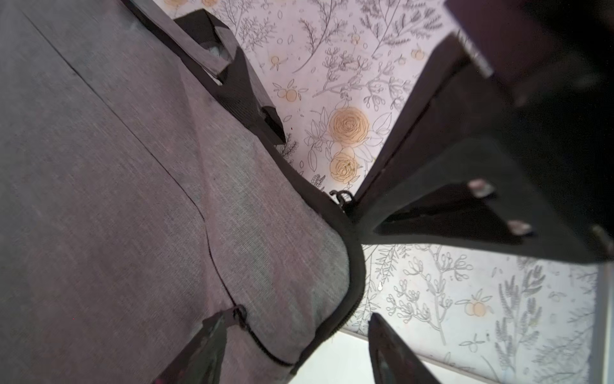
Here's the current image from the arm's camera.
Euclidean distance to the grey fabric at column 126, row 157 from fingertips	155 millimeters.
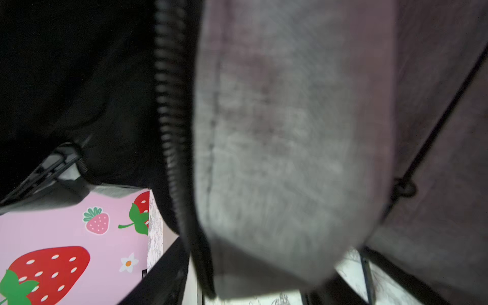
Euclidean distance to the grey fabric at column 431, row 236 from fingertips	86 millimeters.
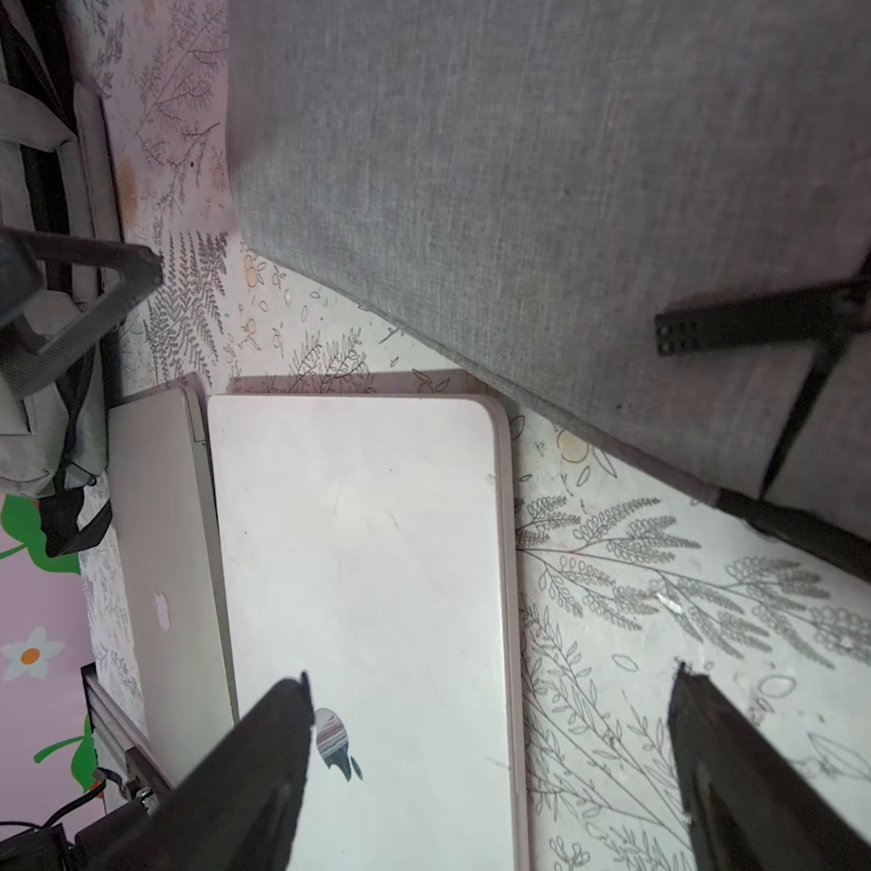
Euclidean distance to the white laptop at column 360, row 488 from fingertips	128 millimeters.
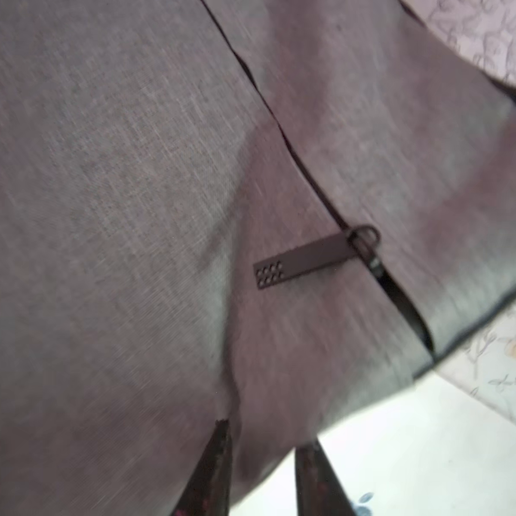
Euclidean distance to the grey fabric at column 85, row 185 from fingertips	106 millimeters.
